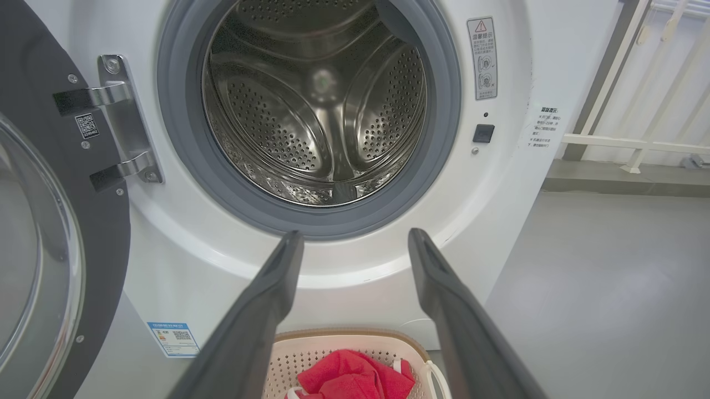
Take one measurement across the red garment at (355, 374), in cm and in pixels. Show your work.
Actual size ≈ 18.8 cm
Opposite edges: (299, 374), (411, 374)
Size in pixels = 411 - 299 = 112 px
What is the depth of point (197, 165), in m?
0.33
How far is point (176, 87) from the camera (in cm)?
27.7
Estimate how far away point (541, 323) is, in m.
0.71
